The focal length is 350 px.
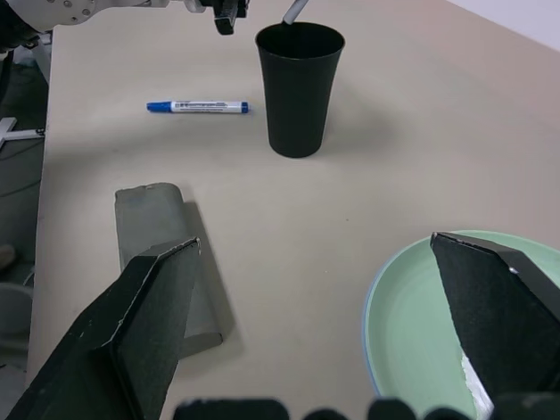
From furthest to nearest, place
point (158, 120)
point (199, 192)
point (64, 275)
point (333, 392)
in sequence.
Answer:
point (158, 120) > point (199, 192) > point (64, 275) > point (333, 392)

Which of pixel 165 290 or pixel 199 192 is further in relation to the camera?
pixel 199 192

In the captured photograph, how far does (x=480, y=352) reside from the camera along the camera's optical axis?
8.0cm

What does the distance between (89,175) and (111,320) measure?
1.186ft

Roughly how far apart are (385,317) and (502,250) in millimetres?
186

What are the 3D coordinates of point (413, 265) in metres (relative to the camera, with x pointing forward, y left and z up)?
(0.276, -0.104, -0.043)

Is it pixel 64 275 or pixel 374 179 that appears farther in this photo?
pixel 374 179

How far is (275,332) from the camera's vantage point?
256 mm

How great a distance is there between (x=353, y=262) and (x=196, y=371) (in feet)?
0.488

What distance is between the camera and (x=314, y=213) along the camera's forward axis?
33.7 cm

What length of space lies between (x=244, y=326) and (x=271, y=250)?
0.239ft

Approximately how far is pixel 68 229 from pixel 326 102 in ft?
0.924

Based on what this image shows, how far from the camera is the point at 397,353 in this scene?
0.765 ft

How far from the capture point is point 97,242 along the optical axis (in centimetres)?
31.5

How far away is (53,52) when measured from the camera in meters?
0.568

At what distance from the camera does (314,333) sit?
0.839 feet

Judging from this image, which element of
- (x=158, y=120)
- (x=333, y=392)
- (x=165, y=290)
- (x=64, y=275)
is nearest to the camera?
(x=165, y=290)

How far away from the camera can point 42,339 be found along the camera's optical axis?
25.5cm

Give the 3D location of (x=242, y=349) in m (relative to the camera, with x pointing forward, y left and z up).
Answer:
(0.248, 0.026, -0.098)

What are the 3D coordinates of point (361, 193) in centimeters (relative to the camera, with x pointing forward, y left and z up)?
(35.4, -8.2, 1.7)

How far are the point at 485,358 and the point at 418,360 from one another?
172 mm

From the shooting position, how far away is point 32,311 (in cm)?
27.1
